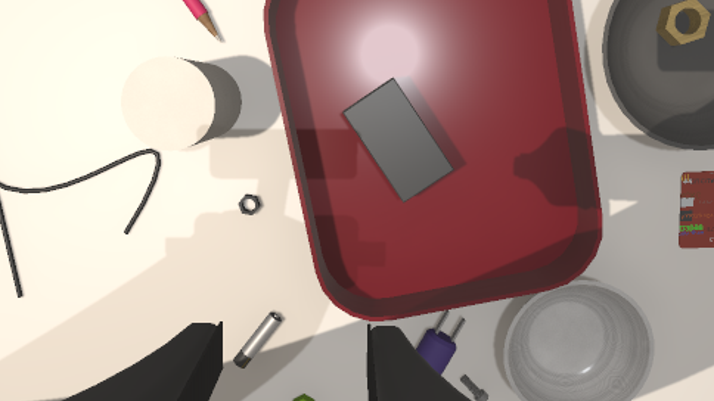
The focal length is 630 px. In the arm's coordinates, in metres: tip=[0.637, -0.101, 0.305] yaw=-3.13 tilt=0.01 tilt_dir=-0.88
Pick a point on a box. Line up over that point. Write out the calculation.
Box: at (397, 140)
Going straight down, the gripper lands at: (336, 167)
Gap right in the image ≈ 0.039 m
Gap up in the image ≈ 0.022 m
Image right, in the arm's axes = (cos(yaw), sin(yaw)) = (cos(-3.13), sin(-3.13)) = (-1.000, -0.012)
Image up, in the arm's axes = (-sin(yaw), cos(yaw)) = (0.012, -1.000)
Move = gap right * image right + gap up * image up = 0.039 * (-1.000, -0.012) + 0.022 * (0.012, -1.000) = (-0.039, -0.022) m
New position = tip + move = (0.637, -0.101) + (-0.039, -0.022) = (0.598, -0.123) m
Distance to move = sqrt((-0.039)^2 + (-0.022)^2) = 0.045 m
Lined up to begin with (within 0.02 m)? 0.045 >= 0.02, so no
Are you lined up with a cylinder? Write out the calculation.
Cylinder: at (179, 102)
Going straight down, the gripper lands at: (336, 167)
Gap right in the image ≈ -0.083 m
Gap up in the image ≈ 0.044 m
Image right, in the arm's axes = (cos(yaw), sin(yaw)) = (cos(-3.13), sin(-3.13)) = (-1.000, -0.012)
Image up, in the arm's axes = (-sin(yaw), cos(yaw)) = (0.012, -1.000)
Move = gap right * image right + gap up * image up = -0.083 * (-1.000, -0.012) + 0.044 * (0.012, -1.000) = (0.084, -0.043) m
New position = tip + move = (0.637, -0.101) + (0.084, -0.043) = (0.721, -0.144) m
Distance to move = sqrt(0.084^2 + (-0.043)^2) = 0.094 m
Lined up (within 0.02 m)? 0.094 >= 0.02, so no
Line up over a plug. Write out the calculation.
Plug: at (438, 345)
Going straight down, the gripper lands at: (336, 167)
Gap right in the image ≈ 0.073 m
Gap up in the image ≈ -0.119 m
Image right, in the arm's axes = (cos(yaw), sin(yaw)) = (cos(-3.13), sin(-3.13)) = (-1.000, -0.012)
Image up, in the arm's axes = (-sin(yaw), cos(yaw)) = (0.012, -1.000)
Move = gap right * image right + gap up * image up = 0.073 * (-1.000, -0.012) + (-0.119) * (0.012, -1.000) = (-0.074, 0.118) m
New position = tip + move = (0.637, -0.101) + (-0.074, 0.118) = (0.563, 0.017) m
Distance to move = sqrt((-0.074)^2 + 0.118^2) = 0.139 m
Lined up to begin with (within 0.02 m)? 0.139 >= 0.02, so no
